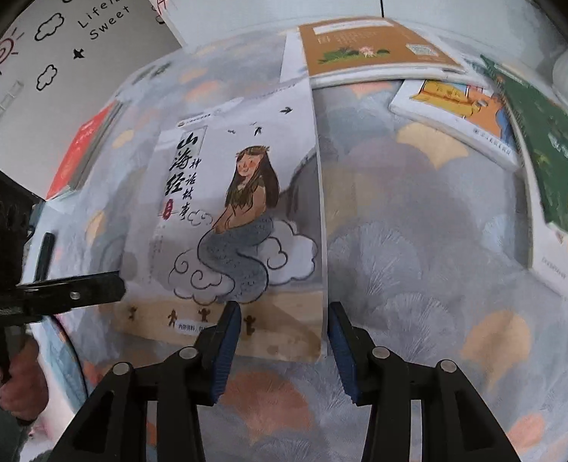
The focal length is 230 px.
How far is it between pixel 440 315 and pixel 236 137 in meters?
0.188

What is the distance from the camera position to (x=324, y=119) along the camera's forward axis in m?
0.169

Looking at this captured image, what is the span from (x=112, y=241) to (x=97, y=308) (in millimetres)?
70

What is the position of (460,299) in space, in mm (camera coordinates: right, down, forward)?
(97, 35, 97)

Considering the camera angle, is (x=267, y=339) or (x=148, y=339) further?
(x=148, y=339)

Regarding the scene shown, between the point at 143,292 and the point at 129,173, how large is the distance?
0.506 feet

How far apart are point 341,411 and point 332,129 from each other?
0.604 ft

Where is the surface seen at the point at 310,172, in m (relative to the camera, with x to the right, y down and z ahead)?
(0.016, -0.036, 0.141)

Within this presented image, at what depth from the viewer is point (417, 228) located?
0.119 meters

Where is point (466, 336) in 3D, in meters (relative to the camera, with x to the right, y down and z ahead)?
(0.099, 0.055, 0.088)

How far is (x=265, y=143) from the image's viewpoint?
16.3cm

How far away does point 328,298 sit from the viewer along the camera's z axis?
0.393 feet

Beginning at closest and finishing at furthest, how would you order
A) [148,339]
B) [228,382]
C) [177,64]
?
1. [228,382]
2. [148,339]
3. [177,64]

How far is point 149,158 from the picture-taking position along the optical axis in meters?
0.219

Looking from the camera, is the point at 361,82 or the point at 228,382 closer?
the point at 228,382

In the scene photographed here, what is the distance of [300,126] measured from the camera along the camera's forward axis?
160 mm

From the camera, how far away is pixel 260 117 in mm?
179

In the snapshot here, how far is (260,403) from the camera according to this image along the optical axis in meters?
0.105

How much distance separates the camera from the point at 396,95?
0.508 ft

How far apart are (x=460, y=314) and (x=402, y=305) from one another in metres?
0.036

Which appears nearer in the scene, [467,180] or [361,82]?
[467,180]

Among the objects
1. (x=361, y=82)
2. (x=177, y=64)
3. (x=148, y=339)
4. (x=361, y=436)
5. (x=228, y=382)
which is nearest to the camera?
(x=361, y=436)

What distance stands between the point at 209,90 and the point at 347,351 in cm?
29.9
